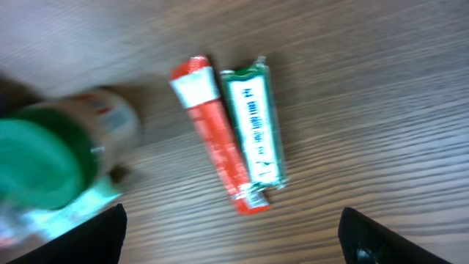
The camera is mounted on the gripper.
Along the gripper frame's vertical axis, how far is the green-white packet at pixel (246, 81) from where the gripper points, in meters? 0.034 up
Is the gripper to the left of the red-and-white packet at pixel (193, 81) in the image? no
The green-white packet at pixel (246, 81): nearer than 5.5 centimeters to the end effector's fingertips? no
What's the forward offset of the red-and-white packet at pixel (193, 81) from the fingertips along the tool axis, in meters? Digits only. 0.116
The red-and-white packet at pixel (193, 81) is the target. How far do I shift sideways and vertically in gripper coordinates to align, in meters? 0.032 to the left / 0.029 up
